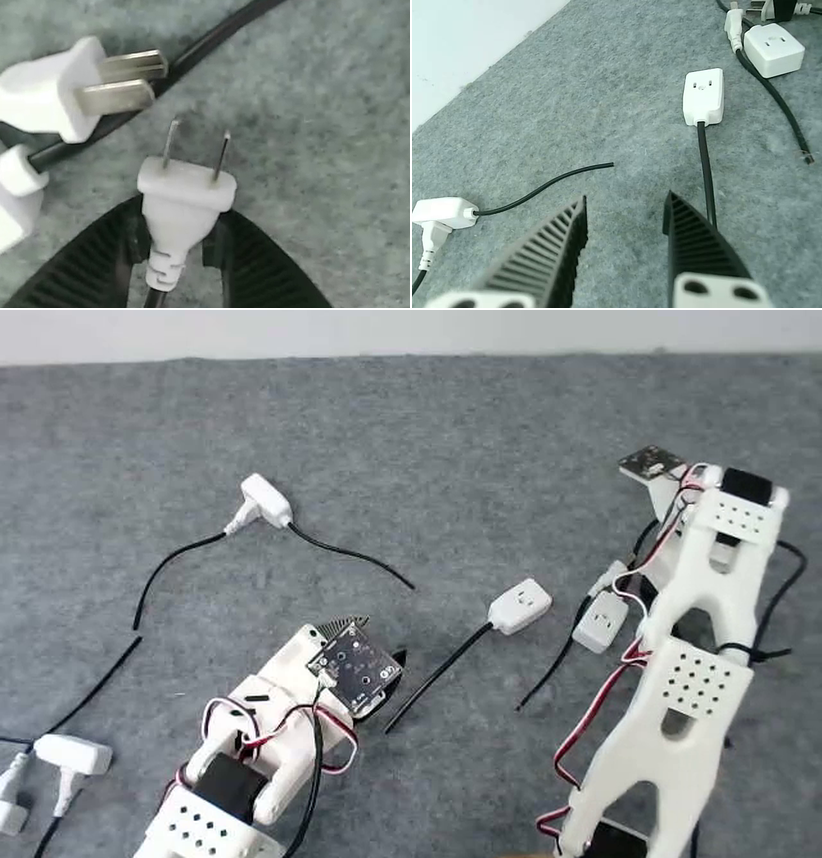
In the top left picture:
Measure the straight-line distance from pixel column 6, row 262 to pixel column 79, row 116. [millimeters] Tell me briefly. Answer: Roughly 65mm.
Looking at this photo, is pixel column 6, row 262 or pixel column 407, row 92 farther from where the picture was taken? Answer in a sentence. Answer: Pixel column 6, row 262 is further.
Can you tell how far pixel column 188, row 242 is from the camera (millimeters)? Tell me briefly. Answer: Depth: 115mm.
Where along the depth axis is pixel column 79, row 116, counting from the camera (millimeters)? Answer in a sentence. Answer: I'd estimate 93mm.
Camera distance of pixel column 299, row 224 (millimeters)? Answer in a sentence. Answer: It's about 122mm away.
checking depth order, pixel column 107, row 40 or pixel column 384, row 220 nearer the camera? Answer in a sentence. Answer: The nearer one is pixel column 107, row 40.
